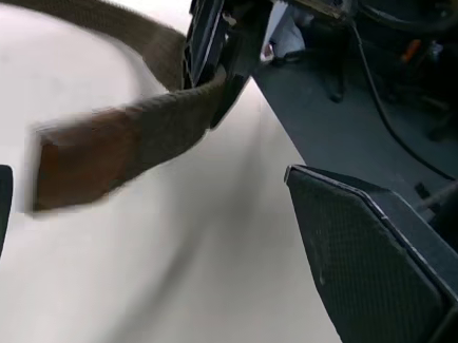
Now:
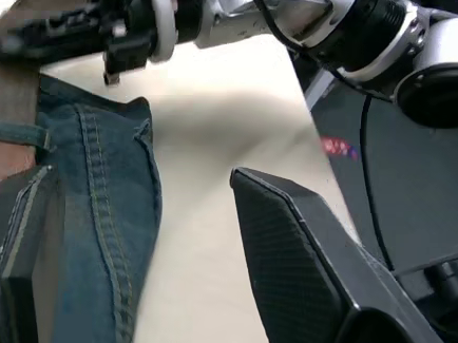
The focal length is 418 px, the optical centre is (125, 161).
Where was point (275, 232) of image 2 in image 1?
on the gripper
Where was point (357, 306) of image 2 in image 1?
on the gripper
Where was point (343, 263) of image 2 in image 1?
on the gripper
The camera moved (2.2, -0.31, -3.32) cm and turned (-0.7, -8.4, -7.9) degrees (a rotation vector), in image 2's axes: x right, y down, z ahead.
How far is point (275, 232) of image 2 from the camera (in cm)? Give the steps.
Same point in image 1: it moves with the camera, so can't triangulate
Estimated depth ≈ 7.5 cm
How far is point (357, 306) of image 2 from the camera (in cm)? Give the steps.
Same point in image 1: it moves with the camera, so can't triangulate
Estimated depth ≈ 5.5 cm
